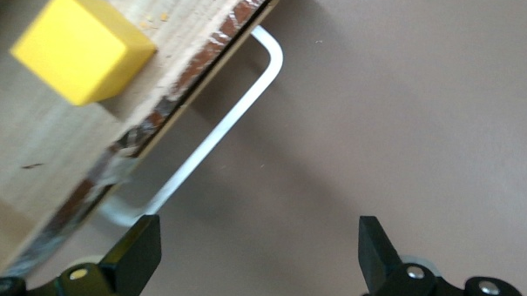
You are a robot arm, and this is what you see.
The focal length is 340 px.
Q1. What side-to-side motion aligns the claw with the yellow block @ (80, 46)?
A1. left: 4.2 in

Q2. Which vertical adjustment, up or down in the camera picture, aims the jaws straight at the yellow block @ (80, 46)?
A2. up

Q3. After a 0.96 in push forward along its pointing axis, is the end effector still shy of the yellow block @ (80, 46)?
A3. yes

